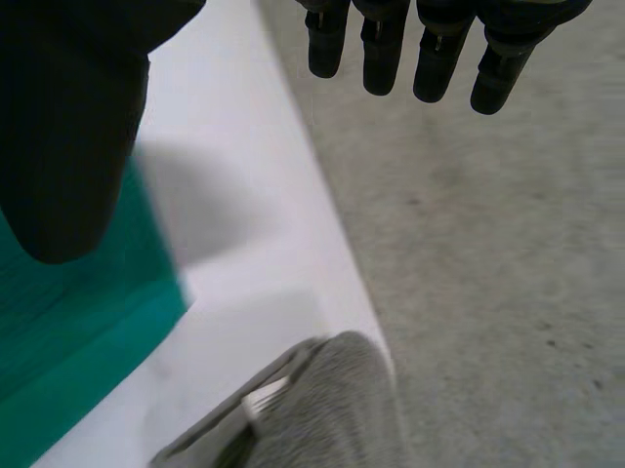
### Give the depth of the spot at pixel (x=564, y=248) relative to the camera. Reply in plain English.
18.4 in, roughly.

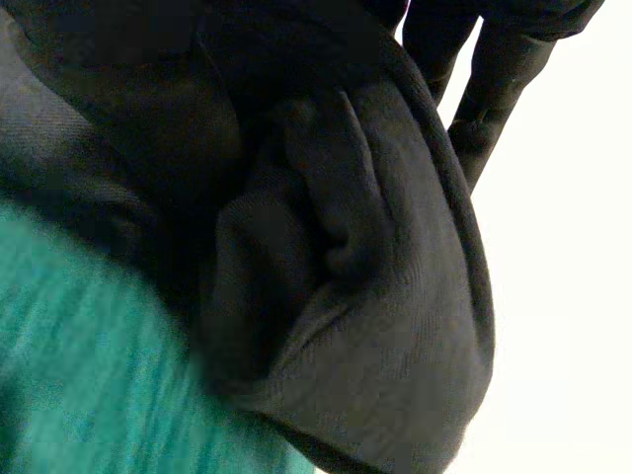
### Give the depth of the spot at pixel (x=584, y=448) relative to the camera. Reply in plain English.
17.6 in, roughly.

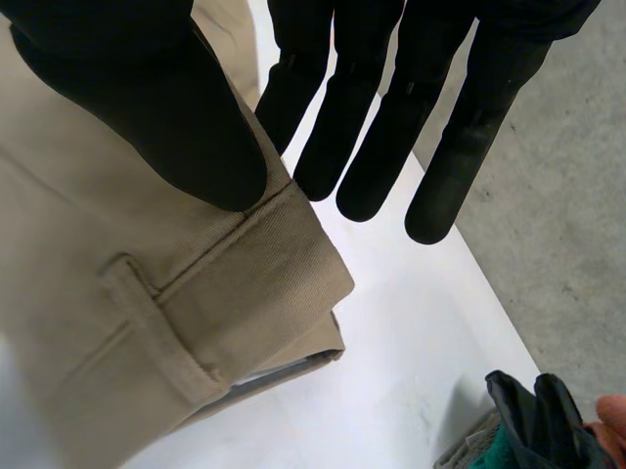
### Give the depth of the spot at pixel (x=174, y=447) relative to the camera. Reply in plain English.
8.8 in, roughly.

